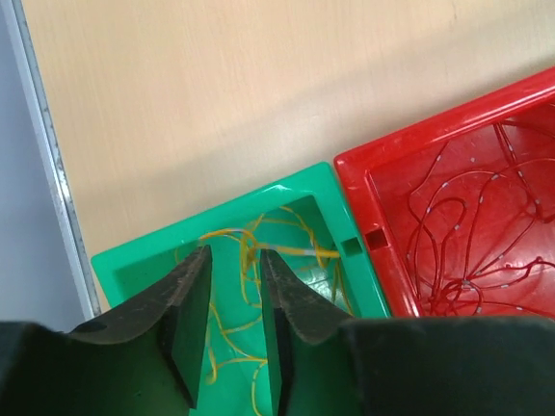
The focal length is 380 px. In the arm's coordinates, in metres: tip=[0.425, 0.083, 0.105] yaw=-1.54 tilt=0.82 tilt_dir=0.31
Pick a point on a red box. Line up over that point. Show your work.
Red box: at (451, 194)
Going straight down, the gripper lands at: (279, 225)
Error right in the picture ≈ 0.095 m
Error up in the picture ≈ 0.020 m
Picture right, in the arm's axes = (cos(yaw), sin(yaw)) = (cos(-1.54), sin(-1.54)) = (0.031, -1.000)
Picture up, in the arm's axes = (-sin(yaw), cos(yaw)) = (1.000, 0.031)
Move = error right × picture right + error up × picture up = 0.095 × (0.031, -1.000) + 0.020 × (1.000, 0.031) = (0.023, -0.094) m
Goal = tip + move = (0.425, 0.083) + (0.023, -0.094) = (0.448, -0.011) m
Distance to move = √(0.023² + (-0.094)²) = 0.097 m
Lined up before moving (within 0.02 m)? 0.097 ≥ 0.02, so no
